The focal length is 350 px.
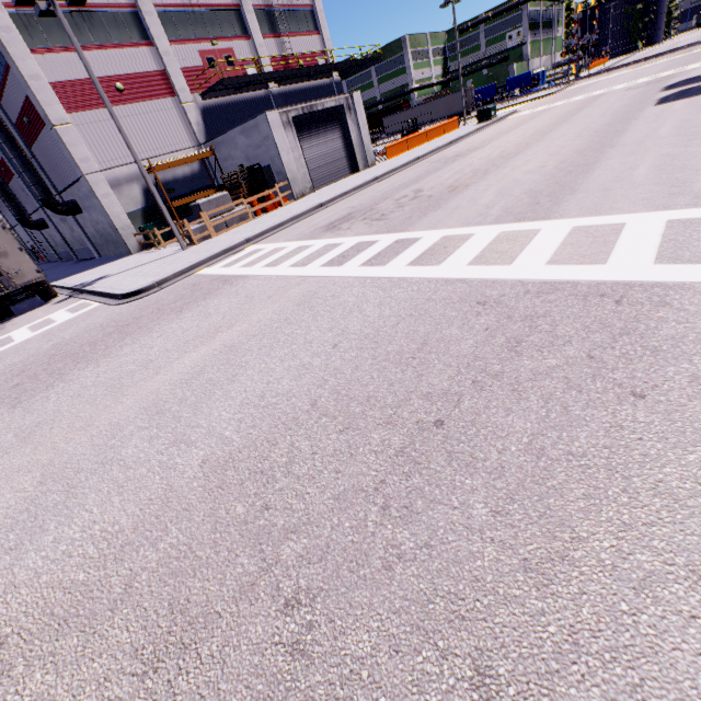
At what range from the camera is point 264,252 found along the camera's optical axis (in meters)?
13.2

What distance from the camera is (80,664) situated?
8.66 feet

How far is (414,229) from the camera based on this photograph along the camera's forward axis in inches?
394

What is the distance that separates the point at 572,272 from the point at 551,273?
282mm

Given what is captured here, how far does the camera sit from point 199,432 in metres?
4.71

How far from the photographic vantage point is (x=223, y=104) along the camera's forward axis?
2611 cm

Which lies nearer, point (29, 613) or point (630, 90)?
point (29, 613)

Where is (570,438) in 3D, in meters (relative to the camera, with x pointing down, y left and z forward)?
(0.77, -1.92, 3.06)

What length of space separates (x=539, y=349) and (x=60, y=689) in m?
5.23

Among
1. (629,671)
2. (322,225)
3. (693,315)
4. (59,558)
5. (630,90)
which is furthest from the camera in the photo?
(630,90)

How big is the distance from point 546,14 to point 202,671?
352 ft

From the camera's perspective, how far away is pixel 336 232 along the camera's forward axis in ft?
41.1

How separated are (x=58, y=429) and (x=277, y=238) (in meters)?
11.0

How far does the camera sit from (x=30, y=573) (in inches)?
138

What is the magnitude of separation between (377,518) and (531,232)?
268 inches

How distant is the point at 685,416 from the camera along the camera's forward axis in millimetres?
2924

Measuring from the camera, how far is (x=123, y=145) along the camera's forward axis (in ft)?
72.0

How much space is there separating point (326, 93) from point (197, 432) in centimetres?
3778

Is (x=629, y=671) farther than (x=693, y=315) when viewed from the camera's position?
No

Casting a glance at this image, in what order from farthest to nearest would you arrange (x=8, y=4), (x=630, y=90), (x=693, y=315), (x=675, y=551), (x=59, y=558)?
(x=630, y=90), (x=8, y=4), (x=693, y=315), (x=59, y=558), (x=675, y=551)

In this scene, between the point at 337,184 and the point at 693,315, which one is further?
the point at 337,184

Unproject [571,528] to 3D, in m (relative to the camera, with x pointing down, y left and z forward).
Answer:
(1.25, -1.55, 2.47)

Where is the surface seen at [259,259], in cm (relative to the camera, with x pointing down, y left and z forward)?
(-327, 327, 1254)
